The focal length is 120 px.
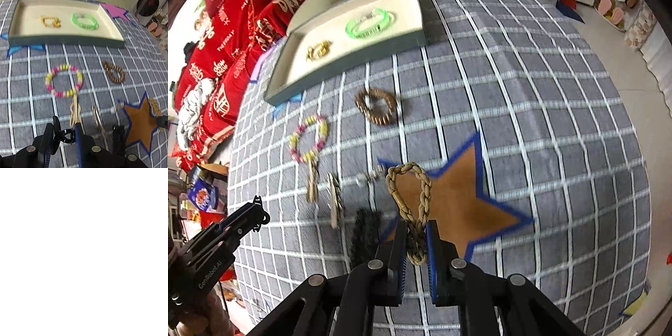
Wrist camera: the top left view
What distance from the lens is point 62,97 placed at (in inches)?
8.05

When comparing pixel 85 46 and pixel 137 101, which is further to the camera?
pixel 85 46

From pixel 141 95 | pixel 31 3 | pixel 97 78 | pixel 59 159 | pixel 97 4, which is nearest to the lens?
pixel 59 159

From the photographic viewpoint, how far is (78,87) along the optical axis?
219 mm

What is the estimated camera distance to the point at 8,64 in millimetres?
199

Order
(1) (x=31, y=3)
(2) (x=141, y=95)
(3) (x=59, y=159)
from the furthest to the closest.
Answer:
(1) (x=31, y=3), (2) (x=141, y=95), (3) (x=59, y=159)

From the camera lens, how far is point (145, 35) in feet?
1.480

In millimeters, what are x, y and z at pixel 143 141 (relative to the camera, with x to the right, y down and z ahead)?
(138, 121, 219)

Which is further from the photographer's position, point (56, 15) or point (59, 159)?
point (56, 15)

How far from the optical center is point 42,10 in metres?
0.307

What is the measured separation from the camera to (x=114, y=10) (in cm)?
47.0

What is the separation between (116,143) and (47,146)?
0.537 feet

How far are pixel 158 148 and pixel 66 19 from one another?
1.408ft

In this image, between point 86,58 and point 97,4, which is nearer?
point 86,58

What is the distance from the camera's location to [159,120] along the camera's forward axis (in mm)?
176

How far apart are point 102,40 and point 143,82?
0.154 meters

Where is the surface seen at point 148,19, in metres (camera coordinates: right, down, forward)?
(1.200, -1.179, 1.683)

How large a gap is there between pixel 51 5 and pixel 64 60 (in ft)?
0.822

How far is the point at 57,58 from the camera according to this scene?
0.782 ft

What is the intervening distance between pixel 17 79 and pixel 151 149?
0.329 metres

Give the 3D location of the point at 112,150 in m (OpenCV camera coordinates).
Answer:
(0.058, 0.119, 0.189)

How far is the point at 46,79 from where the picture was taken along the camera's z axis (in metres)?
0.203

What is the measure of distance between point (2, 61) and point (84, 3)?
34.2cm
